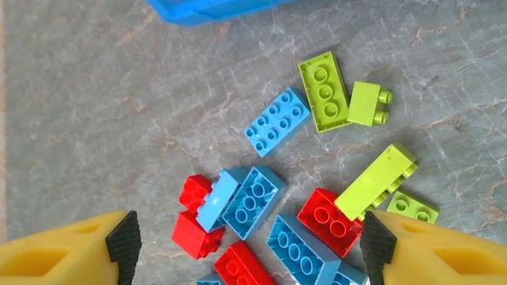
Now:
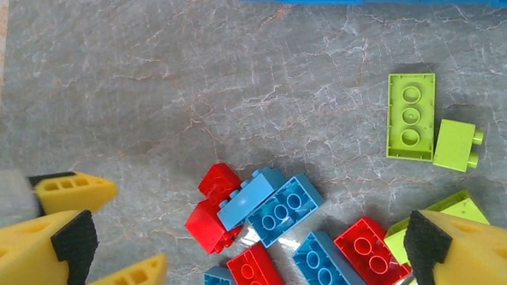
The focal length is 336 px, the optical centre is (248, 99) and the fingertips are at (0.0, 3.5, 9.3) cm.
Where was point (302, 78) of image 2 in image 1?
[249, 81]
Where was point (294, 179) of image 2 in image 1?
[254, 169]
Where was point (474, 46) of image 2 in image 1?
[374, 19]
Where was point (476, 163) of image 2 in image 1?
[381, 118]
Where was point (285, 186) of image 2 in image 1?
[248, 177]
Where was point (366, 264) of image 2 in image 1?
[328, 231]
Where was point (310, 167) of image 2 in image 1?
[270, 158]
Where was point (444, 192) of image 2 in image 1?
[382, 149]
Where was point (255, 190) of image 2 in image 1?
[223, 187]
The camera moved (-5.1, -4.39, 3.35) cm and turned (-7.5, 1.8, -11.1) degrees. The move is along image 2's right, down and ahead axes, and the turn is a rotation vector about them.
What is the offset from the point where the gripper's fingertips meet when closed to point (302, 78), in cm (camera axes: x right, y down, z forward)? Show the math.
In image 1: (249, 81)
Lens distortion: small
With the camera's turn undone = (249, 81) rotated by (7.5, -1.8, 11.1) degrees = (246, 36)
Shift in x = 246 − 302 = -56 px
Pixels from centre = 246 − 248 = -2 px
Depth = (focal length × move right − pixels from centre × move ahead) ÷ shift = (336 × (-5.1) − (-2) × 3.35) ÷ (-56) = (-1713.6 − (-6.7)) ÷ (-56) = -1706.9 ÷ (-56) = 30.5 cm
Right of the camera = (x − centre x) × depth ÷ focal length = (302 − 248) × 30.5 ÷ 336 = 4.9 cm
Down from the camera = (y − centre y) × depth ÷ focal length = (78 − 99) × 30.5 ÷ 336 = -1.9 cm
Offset = (right, down, depth) − fingertips = (4.9, -1.9, 30.5) − (0.0, 3.5, 9.3) = (4.9, -5.4, 21.2) cm
Would closing now pinch that exact spot? no
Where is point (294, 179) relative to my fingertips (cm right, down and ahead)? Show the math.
In image 1: (254, 169)
Lens distortion: small
With the camera's turn undone = (254, 169) rotated by (7.5, -1.8, 11.1) degrees = (234, 123)
Shift in x = 234 − 294 = -60 px
Pixels from centre = 234 − 248 = -14 px
Depth = (focal length × move right − pixels from centre × move ahead) ÷ shift = (336 × (-5.1) − (-14) × 3.35) ÷ (-60) = (-1713.6 − (-46.9)) ÷ (-60) = -1666.7 ÷ (-60) = 27.8 cm
Right of the camera = (x − centre x) × depth ÷ focal length = (294 − 248) × 27.8 ÷ 336 = 3.8 cm
Down from the camera = (y − centre y) × depth ÷ focal length = (179 − 99) × 27.8 ÷ 336 = 6.6 cm
Offset = (right, down, depth) − fingertips = (3.8, 6.6, 27.8) − (0.0, 3.5, 9.3) = (3.8, 3.1, 18.5) cm
Would closing now pinch that exact spot? no
